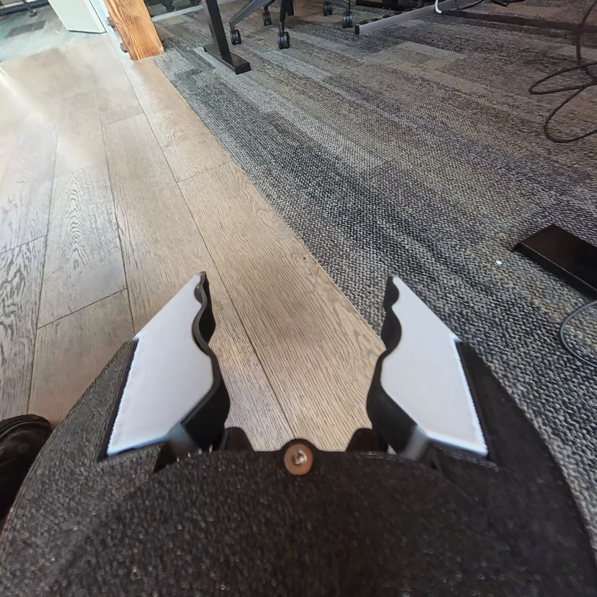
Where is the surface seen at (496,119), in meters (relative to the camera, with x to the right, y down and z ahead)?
(0.526, -0.477, 0.667)

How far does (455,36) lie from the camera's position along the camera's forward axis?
3.487ft

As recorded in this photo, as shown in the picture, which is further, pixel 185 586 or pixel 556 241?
pixel 556 241

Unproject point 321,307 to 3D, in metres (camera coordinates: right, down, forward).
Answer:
(0.037, 0.014, 0.407)

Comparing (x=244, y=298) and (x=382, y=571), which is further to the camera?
(x=244, y=298)

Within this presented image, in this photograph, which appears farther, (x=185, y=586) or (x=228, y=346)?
(x=228, y=346)

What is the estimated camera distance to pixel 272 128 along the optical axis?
791 millimetres

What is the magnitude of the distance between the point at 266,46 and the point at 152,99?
734mm

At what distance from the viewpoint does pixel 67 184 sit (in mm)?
741

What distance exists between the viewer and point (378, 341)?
365 mm

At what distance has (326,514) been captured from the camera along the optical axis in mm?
44

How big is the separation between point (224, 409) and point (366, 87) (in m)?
1.15

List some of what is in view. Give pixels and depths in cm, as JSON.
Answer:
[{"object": "wooden floor", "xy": [258, 265], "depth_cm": 47.4}, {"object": "carpet", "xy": [404, 161], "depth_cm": 61.1}, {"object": "wooden post", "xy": [135, 25], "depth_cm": 137.5}]

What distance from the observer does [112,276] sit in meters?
0.50

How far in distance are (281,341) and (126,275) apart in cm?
35.8

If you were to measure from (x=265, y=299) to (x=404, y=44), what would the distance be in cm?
137.9

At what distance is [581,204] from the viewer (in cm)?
47.0

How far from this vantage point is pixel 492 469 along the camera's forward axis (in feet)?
0.18
